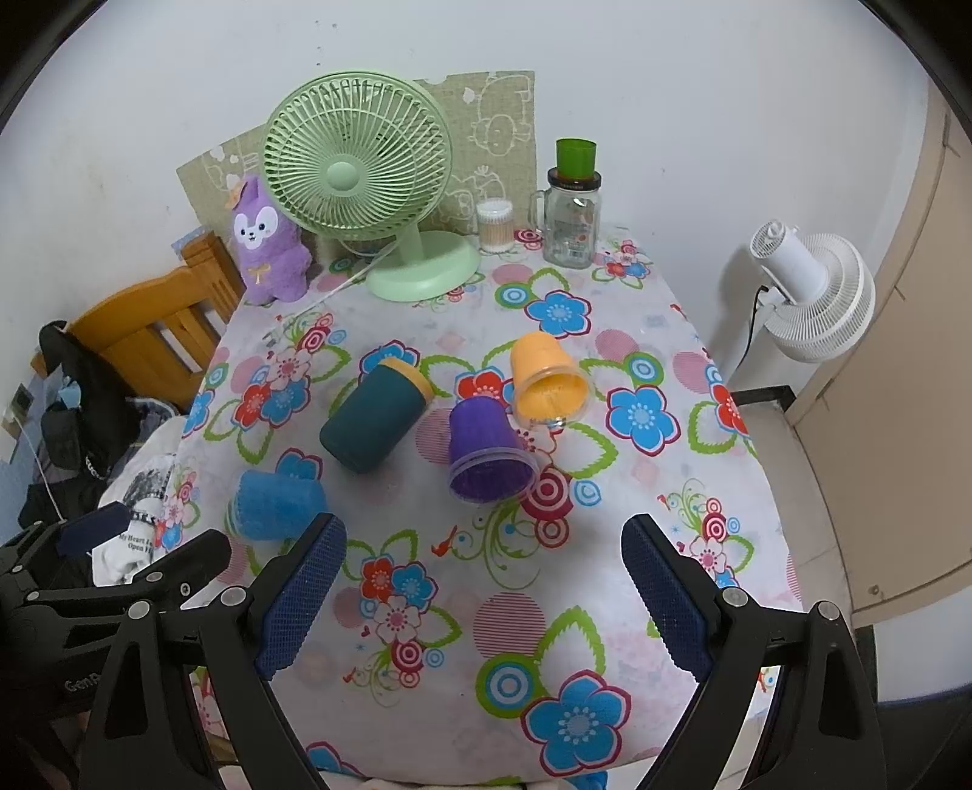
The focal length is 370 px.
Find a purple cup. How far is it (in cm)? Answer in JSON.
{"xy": [486, 453], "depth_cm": 27.3}
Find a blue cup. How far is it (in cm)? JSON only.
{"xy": [277, 505], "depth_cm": 28.0}
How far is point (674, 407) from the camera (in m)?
0.364
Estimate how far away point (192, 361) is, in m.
0.713
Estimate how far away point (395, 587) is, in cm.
29.0
